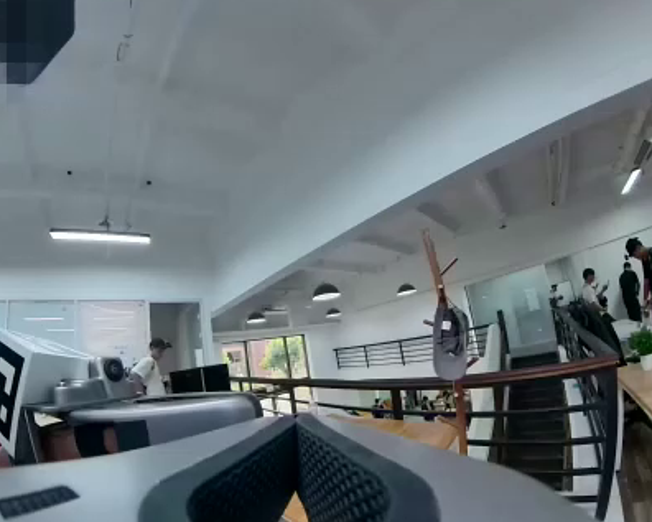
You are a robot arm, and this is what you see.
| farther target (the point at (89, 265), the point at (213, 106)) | The point at (89, 265). |
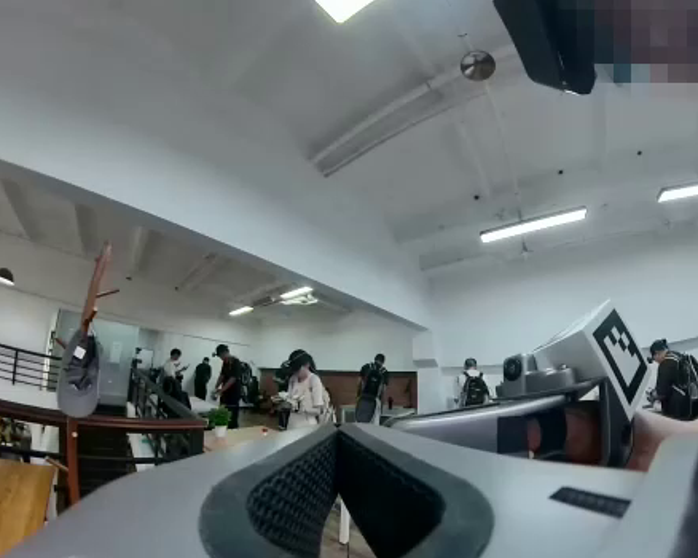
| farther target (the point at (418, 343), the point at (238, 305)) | The point at (238, 305). |
